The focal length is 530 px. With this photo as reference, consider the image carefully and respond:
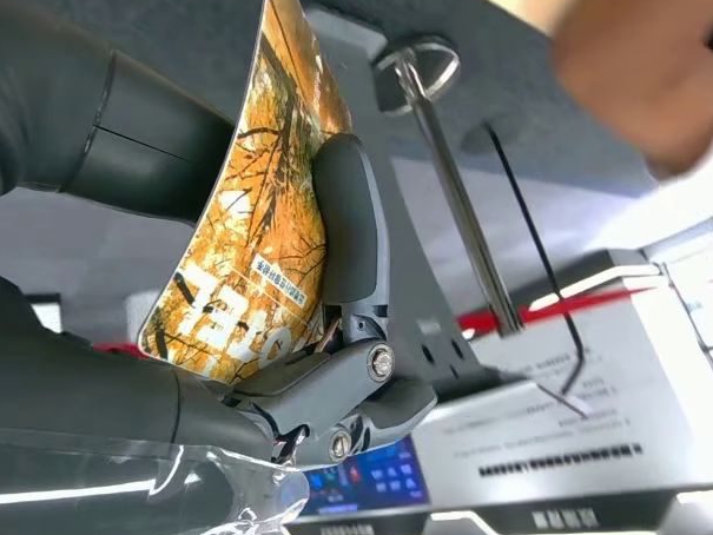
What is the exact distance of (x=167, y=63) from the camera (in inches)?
57.62

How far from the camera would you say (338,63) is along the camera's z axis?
1529mm

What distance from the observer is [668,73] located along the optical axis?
18.74 inches

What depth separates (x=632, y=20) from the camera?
17.99 inches

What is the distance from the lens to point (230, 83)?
1617 mm
